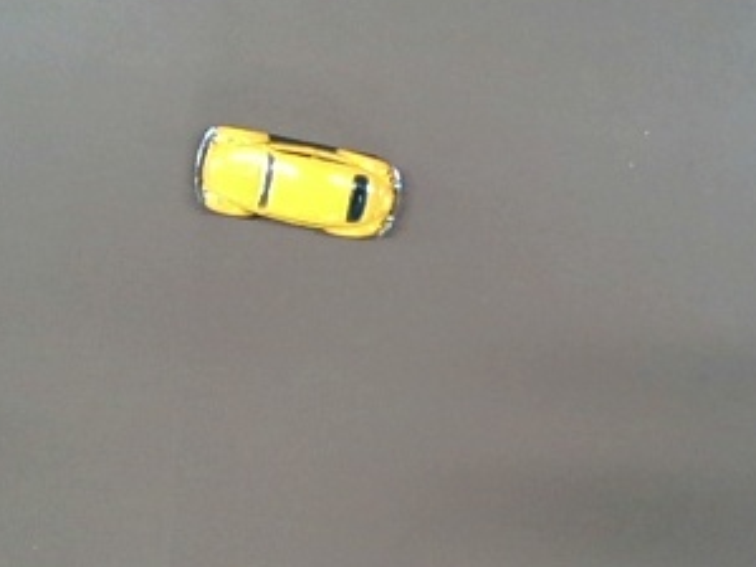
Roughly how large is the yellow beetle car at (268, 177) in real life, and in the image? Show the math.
Physical size ≈ 11.4 cm
Edge pixels: (194, 163), (398, 202)
Apparent size = √((398 − 194)² + (202 − 163)²) = 208 px
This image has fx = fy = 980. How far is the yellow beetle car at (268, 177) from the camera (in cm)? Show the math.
Depth = focal length × physical size ÷ apparent size = 980 × 11.4 ÷ 208 = 53.7 cm
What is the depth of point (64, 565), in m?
0.605
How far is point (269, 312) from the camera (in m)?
0.571
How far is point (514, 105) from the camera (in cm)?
54.5
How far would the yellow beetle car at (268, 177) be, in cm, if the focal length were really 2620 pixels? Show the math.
Depth = focal length × physical size ÷ apparent size = 2620 × 11.4 ÷ 208 = 143.6 cm
